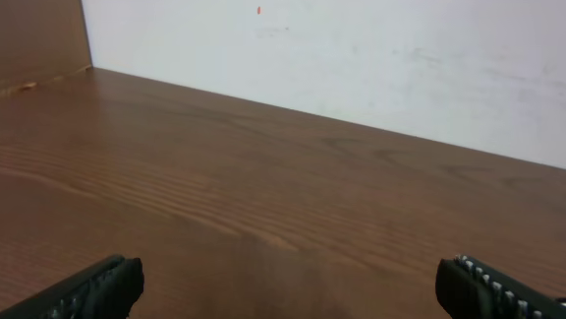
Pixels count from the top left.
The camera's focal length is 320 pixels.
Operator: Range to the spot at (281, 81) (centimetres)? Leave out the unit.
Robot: 60.5
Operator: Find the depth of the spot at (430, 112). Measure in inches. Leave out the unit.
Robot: 22.3
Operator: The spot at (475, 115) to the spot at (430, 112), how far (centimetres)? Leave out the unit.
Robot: 7.5
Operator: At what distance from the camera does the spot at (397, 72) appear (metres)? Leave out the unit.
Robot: 0.550
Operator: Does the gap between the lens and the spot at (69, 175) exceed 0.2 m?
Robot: Yes.
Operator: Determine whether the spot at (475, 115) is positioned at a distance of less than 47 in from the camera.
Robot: Yes.
